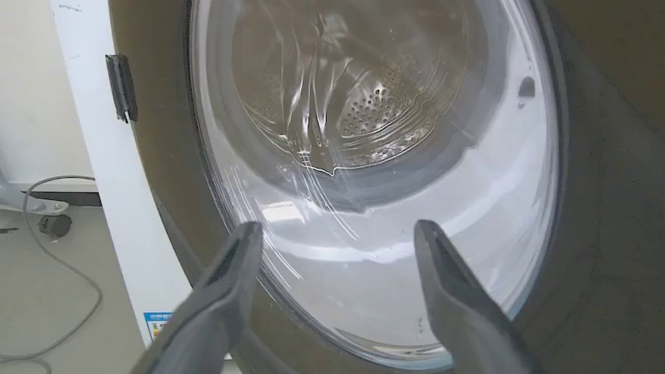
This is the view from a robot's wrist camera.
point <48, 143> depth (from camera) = 38.3 inches
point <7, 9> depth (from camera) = 32.3 inches
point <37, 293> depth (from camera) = 30.4 inches
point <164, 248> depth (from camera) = 19.7 inches
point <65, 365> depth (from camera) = 24.8 inches
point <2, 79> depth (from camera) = 35.0 inches
